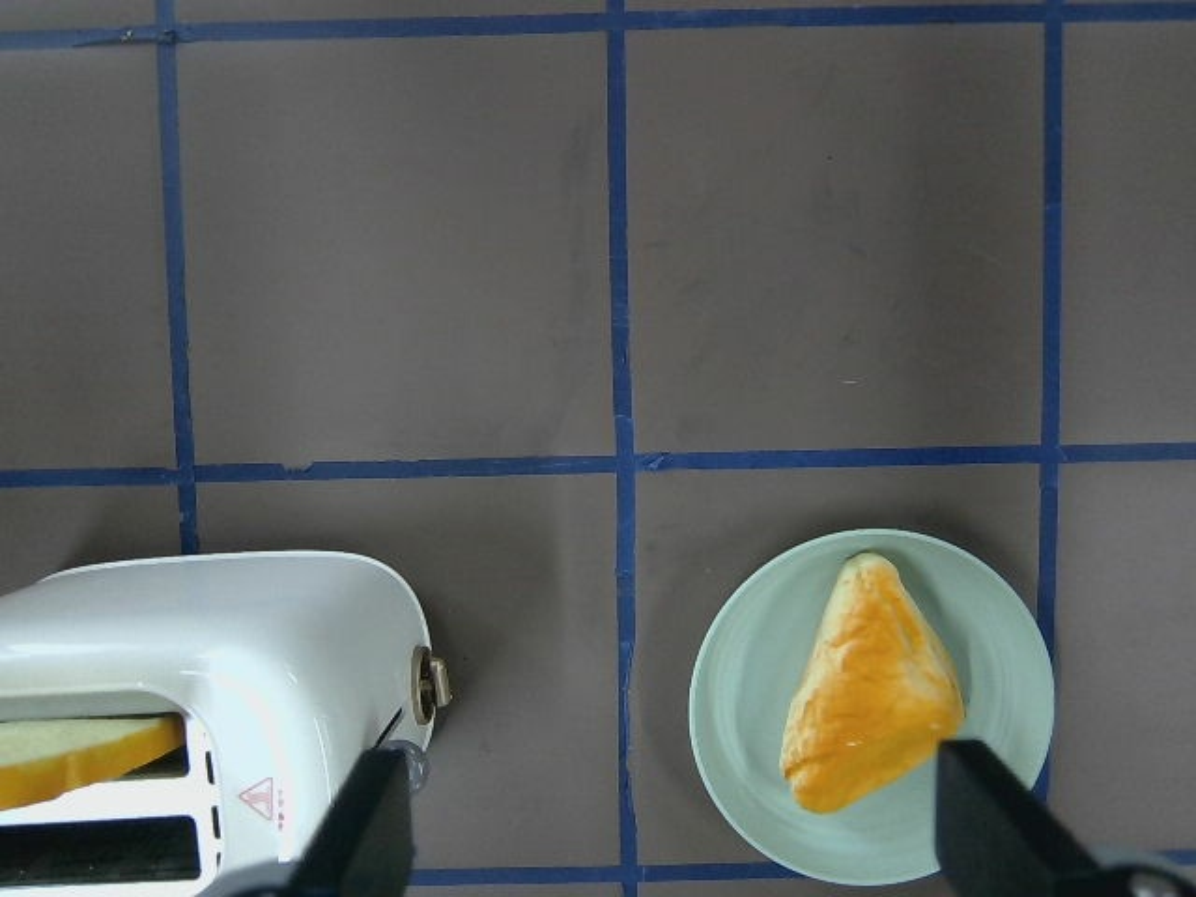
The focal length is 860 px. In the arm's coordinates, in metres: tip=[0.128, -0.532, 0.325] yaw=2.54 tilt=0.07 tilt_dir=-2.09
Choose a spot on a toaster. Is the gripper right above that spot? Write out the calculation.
Toaster: at (206, 654)
Spot straight below the gripper: (629, 540)
Gap right in the image ≈ -0.166 m
Gap up in the image ≈ -0.020 m
Image right, in the arm's axes = (cos(yaw), sin(yaw)) = (cos(2.54), sin(2.54)) = (-0.824, 0.566)
Image up, in the arm's axes = (-sin(yaw), cos(yaw)) = (-0.566, -0.824)
Move = gap right × image right + gap up × image up = -0.166 × (-0.824, 0.566) + (-0.020) × (-0.566, -0.824) = (0.148, -0.077) m
New position = tip + move = (0.128, -0.532) + (0.148, -0.077) = (0.276, -0.609) m
Distance to move = √(0.148² + (-0.077)²) = 0.167 m
Lined up (within 0.02 m)? 0.167 ≥ 0.02, so no
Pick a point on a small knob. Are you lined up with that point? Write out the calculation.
Small knob: at (430, 684)
Spot straight below the gripper: (629, 540)
Gap right in the image ≈ -0.105 m
Gap up in the image ≈ -0.067 m
Image right, in the arm's axes = (cos(yaw), sin(yaw)) = (cos(2.54), sin(2.54)) = (-0.824, 0.566)
Image up, in the arm's axes = (-sin(yaw), cos(yaw)) = (-0.566, -0.824)
Move = gap right × image right + gap up × image up = -0.105 × (-0.824, 0.566) + (-0.067) × (-0.566, -0.824) = (0.124, -0.004) m
New position = tip + move = (0.128, -0.532) + (0.124, -0.004) = (0.252, -0.536) m
Distance to move = √(0.124² + (-0.004)²) = 0.124 m
Lined up (within 0.02 m)? 0.124 ≥ 0.02, so no
